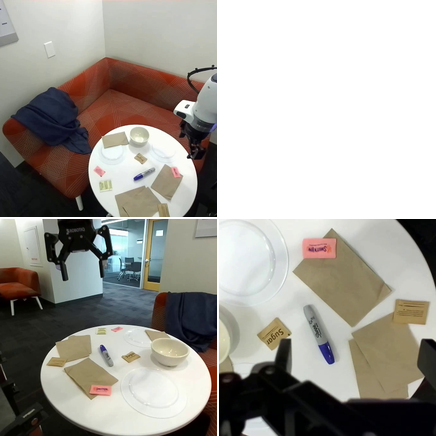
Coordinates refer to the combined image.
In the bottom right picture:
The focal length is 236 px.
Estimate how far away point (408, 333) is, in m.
0.481
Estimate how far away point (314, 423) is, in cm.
8.1
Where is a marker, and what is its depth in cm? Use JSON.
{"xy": [315, 328], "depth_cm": 48.2}
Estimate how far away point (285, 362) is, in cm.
12.7
